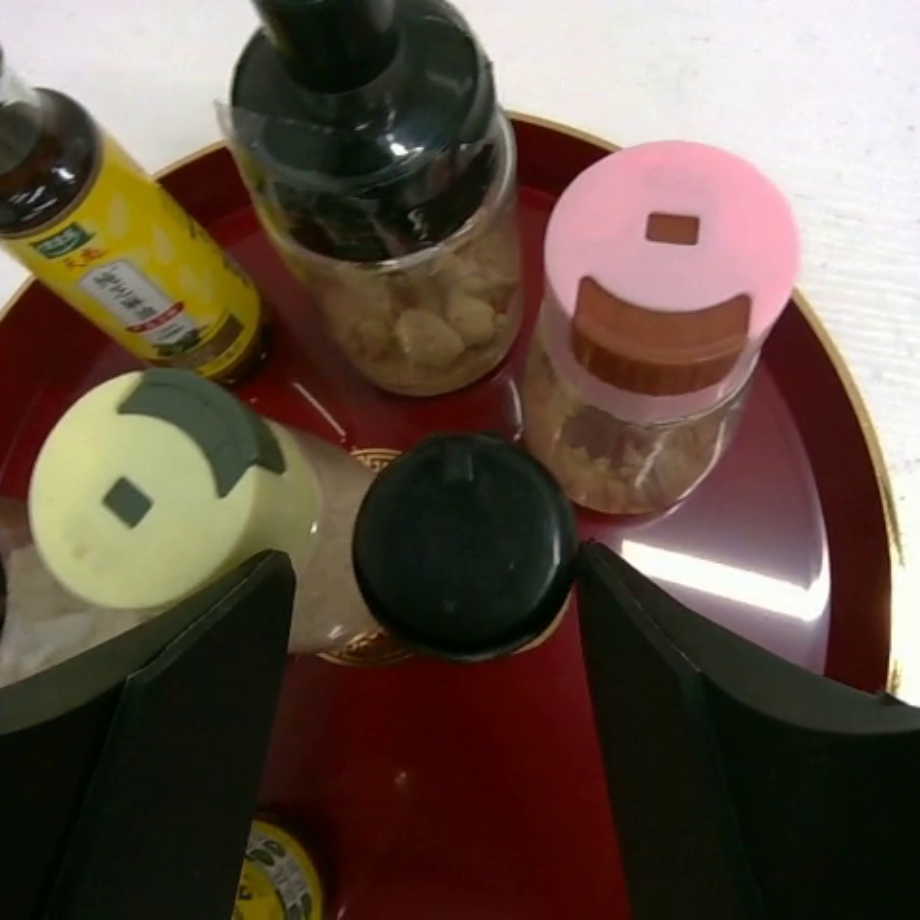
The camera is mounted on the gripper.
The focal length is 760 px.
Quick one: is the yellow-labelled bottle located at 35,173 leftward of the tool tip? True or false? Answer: True
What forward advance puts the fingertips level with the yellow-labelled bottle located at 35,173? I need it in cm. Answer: Around 6.9 centimetres
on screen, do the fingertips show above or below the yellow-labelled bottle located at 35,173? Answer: Below
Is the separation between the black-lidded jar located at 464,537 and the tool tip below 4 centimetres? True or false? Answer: True
